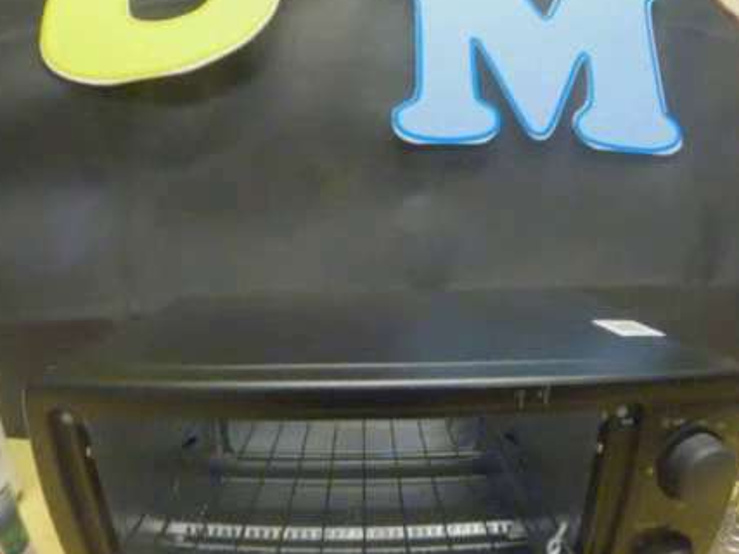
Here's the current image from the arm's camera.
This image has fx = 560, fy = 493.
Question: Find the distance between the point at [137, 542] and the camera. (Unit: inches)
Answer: 10.6 inches

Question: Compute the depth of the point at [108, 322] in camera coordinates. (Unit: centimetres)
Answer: 55.1 centimetres

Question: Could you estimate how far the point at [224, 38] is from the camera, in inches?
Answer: 21.1 inches

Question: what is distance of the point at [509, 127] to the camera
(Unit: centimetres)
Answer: 56.5 centimetres

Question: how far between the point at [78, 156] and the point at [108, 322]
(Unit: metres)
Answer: 0.214 metres

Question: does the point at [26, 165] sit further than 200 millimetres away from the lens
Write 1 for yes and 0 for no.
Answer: 1

